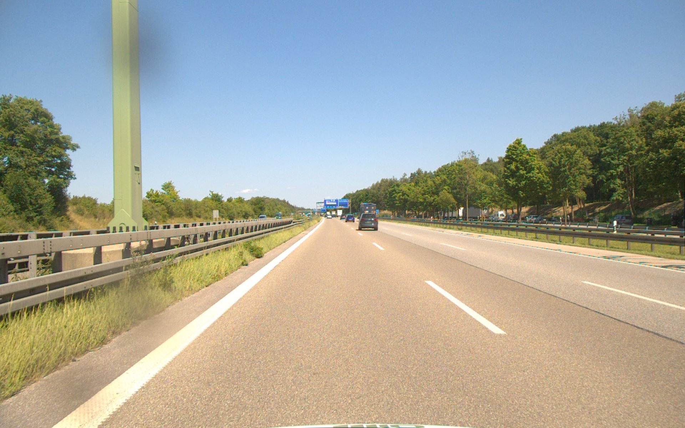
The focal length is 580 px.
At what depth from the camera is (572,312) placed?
29.0 feet

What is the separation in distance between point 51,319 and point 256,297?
4.33 m

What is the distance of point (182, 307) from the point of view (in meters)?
9.13

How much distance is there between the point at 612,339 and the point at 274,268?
10210mm

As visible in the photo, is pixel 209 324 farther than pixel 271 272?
No

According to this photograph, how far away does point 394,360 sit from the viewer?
591 cm

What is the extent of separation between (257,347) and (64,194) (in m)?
62.9

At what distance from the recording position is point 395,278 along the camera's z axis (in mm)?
13572

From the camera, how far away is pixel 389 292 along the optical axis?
1099 cm

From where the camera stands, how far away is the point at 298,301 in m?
9.88

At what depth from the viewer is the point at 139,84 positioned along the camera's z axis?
13.4m

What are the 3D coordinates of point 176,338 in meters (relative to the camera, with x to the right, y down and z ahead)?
(-2.04, 1.45, 6.84)

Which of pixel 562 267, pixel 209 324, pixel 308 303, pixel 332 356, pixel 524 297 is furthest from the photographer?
pixel 562 267

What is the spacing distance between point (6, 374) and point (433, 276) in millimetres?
10313

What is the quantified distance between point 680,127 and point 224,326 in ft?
243

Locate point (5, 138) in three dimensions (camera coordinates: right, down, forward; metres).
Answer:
(-30.42, -6.10, 51.16)

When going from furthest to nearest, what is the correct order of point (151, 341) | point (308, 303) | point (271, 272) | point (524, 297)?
point (271, 272)
point (524, 297)
point (308, 303)
point (151, 341)

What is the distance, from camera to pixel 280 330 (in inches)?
289

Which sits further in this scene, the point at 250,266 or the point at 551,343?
the point at 250,266

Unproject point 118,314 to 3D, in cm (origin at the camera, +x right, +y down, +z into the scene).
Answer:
(-292, 126, 734)

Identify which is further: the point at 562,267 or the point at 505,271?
the point at 562,267

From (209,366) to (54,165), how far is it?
56.1m

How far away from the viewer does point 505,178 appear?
72442 millimetres
